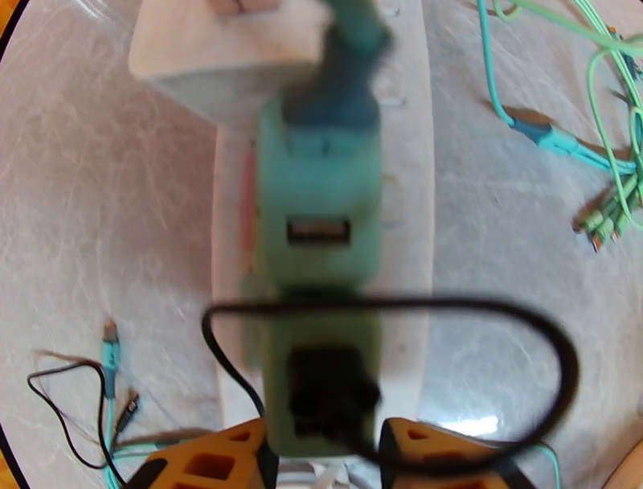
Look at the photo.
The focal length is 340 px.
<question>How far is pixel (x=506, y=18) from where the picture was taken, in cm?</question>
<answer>About 12.9 centimetres.</answer>
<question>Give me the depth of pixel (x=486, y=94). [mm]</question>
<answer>About 134 millimetres.</answer>
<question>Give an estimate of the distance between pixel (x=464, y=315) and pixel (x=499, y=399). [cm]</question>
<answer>About 5.5 centimetres.</answer>
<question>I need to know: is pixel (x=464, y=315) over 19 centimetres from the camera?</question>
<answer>No.</answer>
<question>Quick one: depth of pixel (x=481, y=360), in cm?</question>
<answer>About 14.5 centimetres.</answer>
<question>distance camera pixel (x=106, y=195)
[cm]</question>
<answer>About 14.1 centimetres.</answer>
